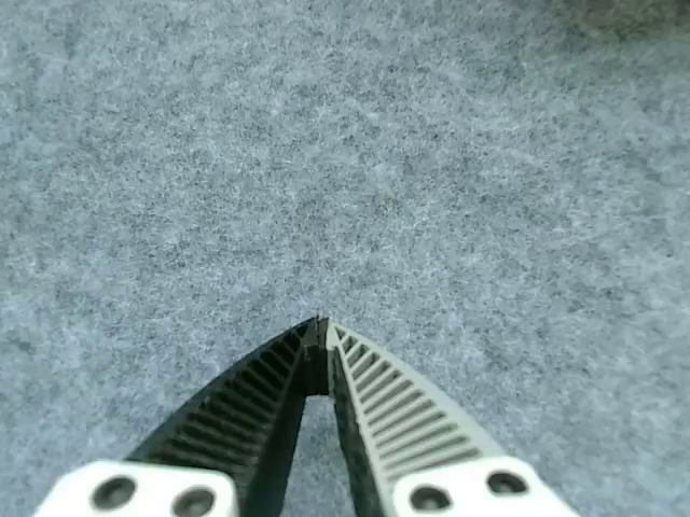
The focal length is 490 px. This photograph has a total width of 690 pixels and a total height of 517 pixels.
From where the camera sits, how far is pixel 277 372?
0.108m

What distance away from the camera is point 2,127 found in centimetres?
14.6

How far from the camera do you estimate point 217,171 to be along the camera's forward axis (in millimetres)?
138

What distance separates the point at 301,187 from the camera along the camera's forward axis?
0.444 feet

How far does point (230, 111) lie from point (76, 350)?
0.263 ft

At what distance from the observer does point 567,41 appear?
132 millimetres

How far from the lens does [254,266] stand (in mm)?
135

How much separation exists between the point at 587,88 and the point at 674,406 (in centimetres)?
8.5

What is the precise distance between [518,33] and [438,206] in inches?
2.04

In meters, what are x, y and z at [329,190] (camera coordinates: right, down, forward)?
(-0.004, -0.019, 0.134)

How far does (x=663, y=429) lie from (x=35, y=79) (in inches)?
7.86

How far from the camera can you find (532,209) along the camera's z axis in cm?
12.9

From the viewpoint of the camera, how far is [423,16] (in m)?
0.136

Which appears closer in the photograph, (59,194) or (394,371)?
(394,371)

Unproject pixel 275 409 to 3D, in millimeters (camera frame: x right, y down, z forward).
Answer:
(-14, 30, 95)

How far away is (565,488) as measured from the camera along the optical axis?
12.3 cm

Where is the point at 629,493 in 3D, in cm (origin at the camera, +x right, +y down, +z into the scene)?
(7.1, 5.9, 12.2)

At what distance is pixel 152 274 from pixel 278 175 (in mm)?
45

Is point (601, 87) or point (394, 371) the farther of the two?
point (601, 87)

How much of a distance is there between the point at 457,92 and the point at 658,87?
0.171 feet

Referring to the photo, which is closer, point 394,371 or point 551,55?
point 394,371
